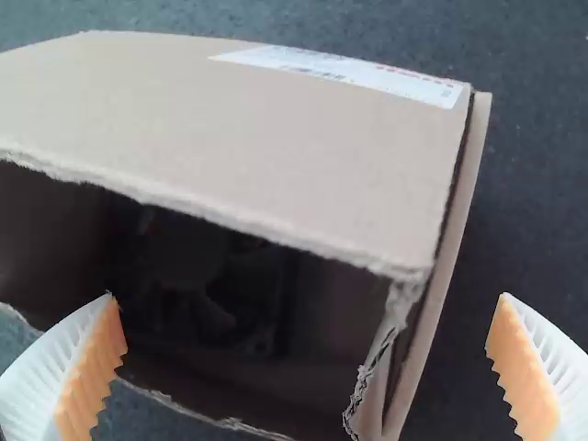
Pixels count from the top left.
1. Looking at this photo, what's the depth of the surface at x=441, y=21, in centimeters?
26.7 cm
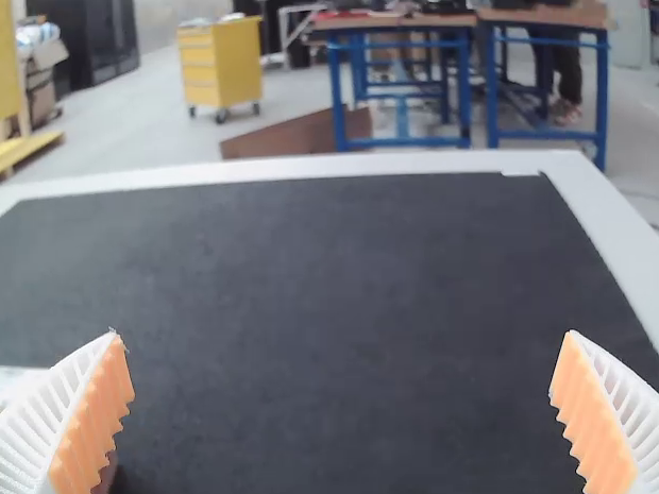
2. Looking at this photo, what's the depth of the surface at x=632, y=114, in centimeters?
465.6 cm
